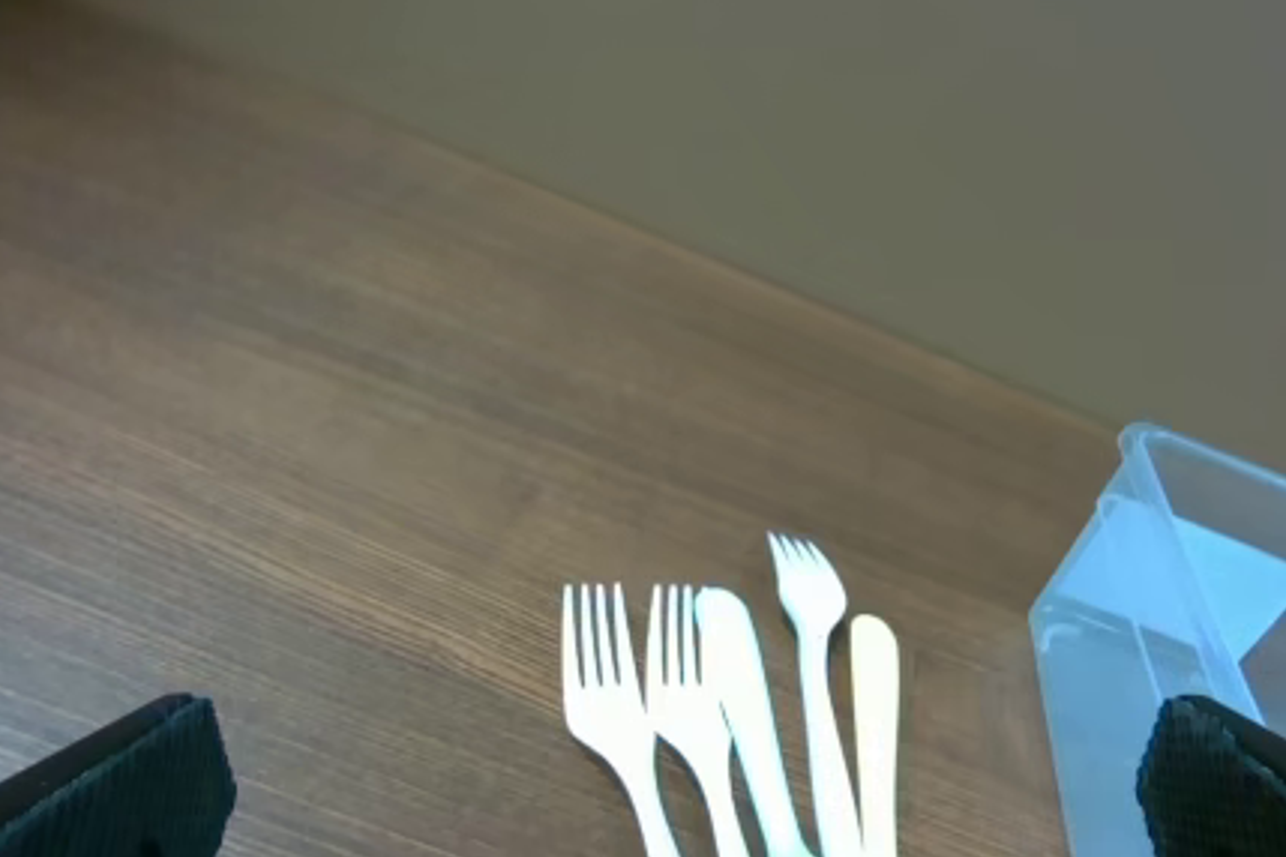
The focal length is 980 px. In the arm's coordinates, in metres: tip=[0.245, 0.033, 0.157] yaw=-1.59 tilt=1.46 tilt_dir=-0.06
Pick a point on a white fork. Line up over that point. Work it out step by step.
White fork: at (610, 723)
Going straight down, the gripper lands: below the picture
Gap right in the picture: about 0.033 m
Gap up in the picture: about 0.139 m
Picture right, in the arm's axes = (cos(yaw), sin(yaw)) = (cos(-1.59), sin(-1.59)) = (-0.019, -1.000)
Picture up, in the arm's axes = (-sin(yaw), cos(yaw)) = (1.000, -0.019)
Move = gap right * picture right + gap up * picture up = 0.033 * (-0.019, -1.000) + 0.139 * (1.000, -0.019) = (0.138, -0.036) m
New position = tip + move = (0.245, 0.033) + (0.138, -0.036) = (0.383, -0.003) m
Distance to move = sqrt(0.138^2 + (-0.036)^2) = 0.143 m
Lined up to begin with (within 0.02 m)? 0.143 >= 0.02, so no
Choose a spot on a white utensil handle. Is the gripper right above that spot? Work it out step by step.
White utensil handle: at (876, 648)
Going straight down, the gripper lands: below the picture
Gap right in the picture: about 0.132 m
Gap up in the picture: about 0.197 m
Picture right, in the arm's axes = (cos(yaw), sin(yaw)) = (cos(-1.59), sin(-1.59)) = (-0.019, -1.000)
Picture up, in the arm's axes = (-sin(yaw), cos(yaw)) = (1.000, -0.019)
Move = gap right * picture right + gap up * picture up = 0.132 * (-0.019, -1.000) + 0.197 * (1.000, -0.019) = (0.194, -0.136) m
New position = tip + move = (0.245, 0.033) + (0.194, -0.136) = (0.439, -0.103) m
Distance to move = sqrt(0.194^2 + (-0.136)^2) = 0.237 m
Lined up (within 0.02 m)? 0.237 >= 0.02, so no
